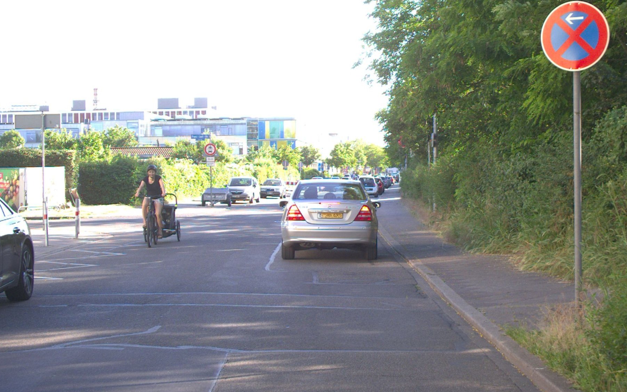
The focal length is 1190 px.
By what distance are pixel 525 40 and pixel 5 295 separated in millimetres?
9605

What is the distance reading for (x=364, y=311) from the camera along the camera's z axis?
13.4 metres

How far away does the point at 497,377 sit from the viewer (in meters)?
8.99

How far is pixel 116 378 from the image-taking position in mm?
8864

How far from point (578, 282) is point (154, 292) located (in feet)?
17.8

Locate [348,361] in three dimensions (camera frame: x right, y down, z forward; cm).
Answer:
(29, 136, 979)

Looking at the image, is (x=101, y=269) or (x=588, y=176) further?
(x=101, y=269)

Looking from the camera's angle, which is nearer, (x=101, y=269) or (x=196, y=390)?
(x=196, y=390)

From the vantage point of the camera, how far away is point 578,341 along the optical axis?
988 centimetres

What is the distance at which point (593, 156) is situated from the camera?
17.0 m

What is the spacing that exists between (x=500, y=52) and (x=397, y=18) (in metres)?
10.9

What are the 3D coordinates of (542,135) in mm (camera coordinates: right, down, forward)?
(4242, -1117, 21975)

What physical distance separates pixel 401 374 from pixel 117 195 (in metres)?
48.9

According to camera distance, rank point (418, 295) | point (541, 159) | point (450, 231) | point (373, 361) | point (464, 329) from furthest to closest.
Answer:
1. point (450, 231)
2. point (541, 159)
3. point (418, 295)
4. point (464, 329)
5. point (373, 361)

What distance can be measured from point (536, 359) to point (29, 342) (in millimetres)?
4586

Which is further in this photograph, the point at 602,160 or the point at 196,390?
the point at 602,160

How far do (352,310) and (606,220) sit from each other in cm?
392

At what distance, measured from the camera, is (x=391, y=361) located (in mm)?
9710

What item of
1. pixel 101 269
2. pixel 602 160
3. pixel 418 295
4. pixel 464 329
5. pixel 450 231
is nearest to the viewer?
pixel 464 329

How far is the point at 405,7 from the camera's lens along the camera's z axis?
29.5 metres

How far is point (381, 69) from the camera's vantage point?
30.1m

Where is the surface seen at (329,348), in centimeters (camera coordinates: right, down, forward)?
(14, 134, 1050)

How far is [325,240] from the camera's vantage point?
776 inches
